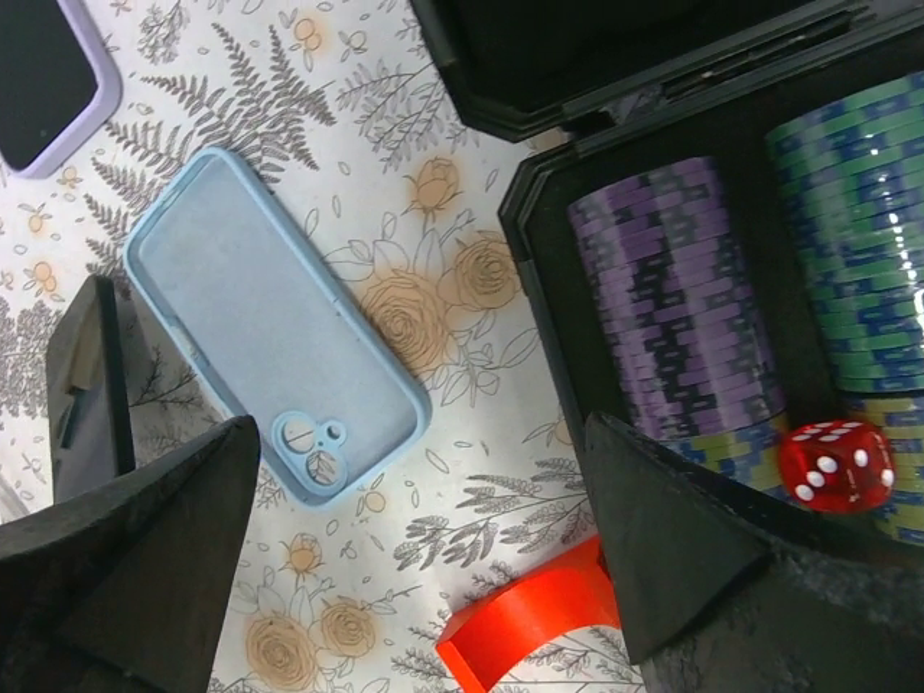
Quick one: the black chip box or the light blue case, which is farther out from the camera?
The light blue case.
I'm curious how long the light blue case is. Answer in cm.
15.4 cm.
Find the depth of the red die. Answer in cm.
14.5 cm.
